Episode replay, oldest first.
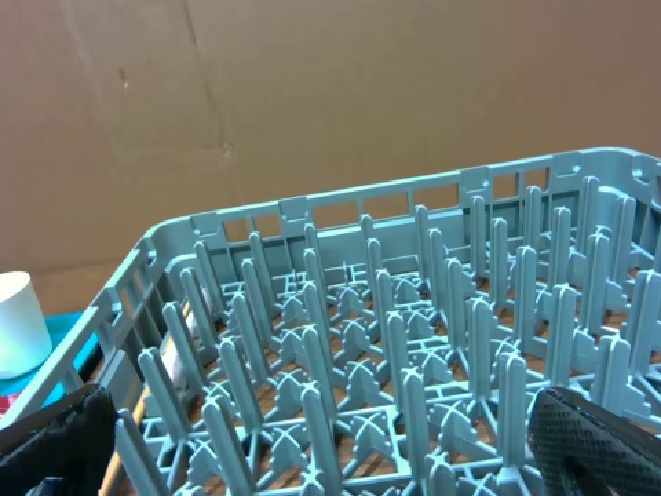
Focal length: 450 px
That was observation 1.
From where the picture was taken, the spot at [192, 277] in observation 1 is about 15 in away.
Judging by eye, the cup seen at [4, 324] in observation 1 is 15 in from the camera.
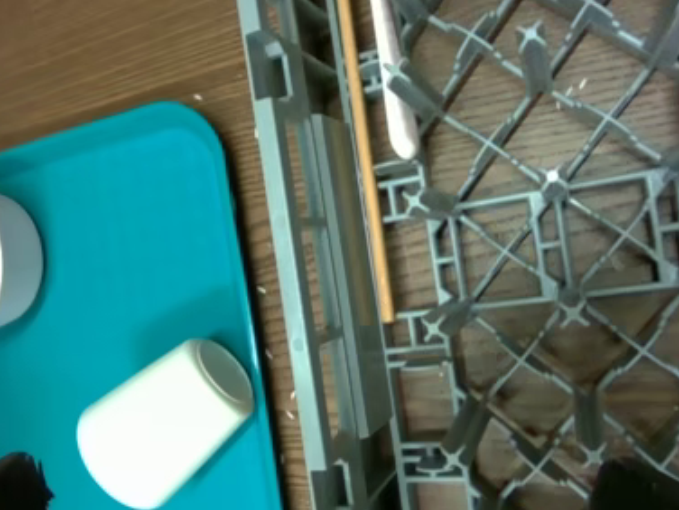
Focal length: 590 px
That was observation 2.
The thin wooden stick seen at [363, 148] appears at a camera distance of 12 in.
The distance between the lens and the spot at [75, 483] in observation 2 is 17 in.
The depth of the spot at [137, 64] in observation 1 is 21 in.
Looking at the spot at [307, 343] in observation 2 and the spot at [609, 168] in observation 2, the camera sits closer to the spot at [307, 343] in observation 2.
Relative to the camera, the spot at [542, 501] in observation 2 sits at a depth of 12 in.
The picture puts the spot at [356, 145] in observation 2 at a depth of 13 in.
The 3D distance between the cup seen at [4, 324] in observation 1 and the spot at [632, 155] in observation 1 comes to 23 in.
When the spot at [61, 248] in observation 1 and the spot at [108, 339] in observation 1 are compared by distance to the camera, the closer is the spot at [108, 339] in observation 1.
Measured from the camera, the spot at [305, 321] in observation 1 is 17 in away.
